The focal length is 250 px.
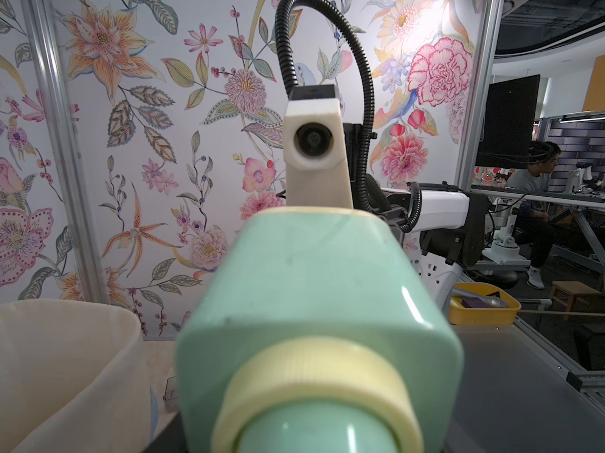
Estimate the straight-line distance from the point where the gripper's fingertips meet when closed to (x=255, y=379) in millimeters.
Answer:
54

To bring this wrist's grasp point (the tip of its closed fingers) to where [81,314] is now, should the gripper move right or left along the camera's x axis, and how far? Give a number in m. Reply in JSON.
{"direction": "left", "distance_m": 0.294}

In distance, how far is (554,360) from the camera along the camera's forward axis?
65.6 centimetres

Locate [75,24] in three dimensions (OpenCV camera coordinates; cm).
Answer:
(-52.5, -43.8, 60.3)

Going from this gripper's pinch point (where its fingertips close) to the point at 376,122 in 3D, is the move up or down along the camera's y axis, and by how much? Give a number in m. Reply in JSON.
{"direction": "up", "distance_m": 0.307}

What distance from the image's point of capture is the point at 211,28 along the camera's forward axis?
1.981 feet

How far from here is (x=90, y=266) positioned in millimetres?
742

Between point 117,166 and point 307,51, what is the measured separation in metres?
0.563

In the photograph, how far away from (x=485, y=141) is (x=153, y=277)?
1.067 meters

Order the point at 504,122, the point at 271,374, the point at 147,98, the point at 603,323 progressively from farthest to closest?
1. the point at 603,323
2. the point at 504,122
3. the point at 147,98
4. the point at 271,374

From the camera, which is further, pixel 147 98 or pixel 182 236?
pixel 182 236

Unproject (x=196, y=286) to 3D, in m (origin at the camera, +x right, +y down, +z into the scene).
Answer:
(-0.316, 0.168, 0.781)

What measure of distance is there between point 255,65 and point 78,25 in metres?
0.409

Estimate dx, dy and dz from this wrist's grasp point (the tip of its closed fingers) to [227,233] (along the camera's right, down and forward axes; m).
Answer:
(-0.218, -0.031, 0.642)

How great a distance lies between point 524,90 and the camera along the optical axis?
0.641m

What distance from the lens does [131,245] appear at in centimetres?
74.7

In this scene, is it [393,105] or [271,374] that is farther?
[393,105]

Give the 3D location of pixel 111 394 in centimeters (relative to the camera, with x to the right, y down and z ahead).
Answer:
(-17.6, 14.6, 24.7)

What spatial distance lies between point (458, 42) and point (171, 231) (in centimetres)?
88.8

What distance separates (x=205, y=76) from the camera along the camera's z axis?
2.070 feet

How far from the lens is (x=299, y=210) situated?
0.077m

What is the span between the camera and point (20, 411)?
35.5 centimetres

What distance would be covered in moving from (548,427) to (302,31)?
0.967 metres

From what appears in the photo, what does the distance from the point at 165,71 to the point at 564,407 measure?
1.165 metres

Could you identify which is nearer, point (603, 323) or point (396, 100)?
point (396, 100)

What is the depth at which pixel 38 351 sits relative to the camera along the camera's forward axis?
0.357m

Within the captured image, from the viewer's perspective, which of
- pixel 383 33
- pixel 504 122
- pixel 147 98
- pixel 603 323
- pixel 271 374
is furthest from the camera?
pixel 603 323
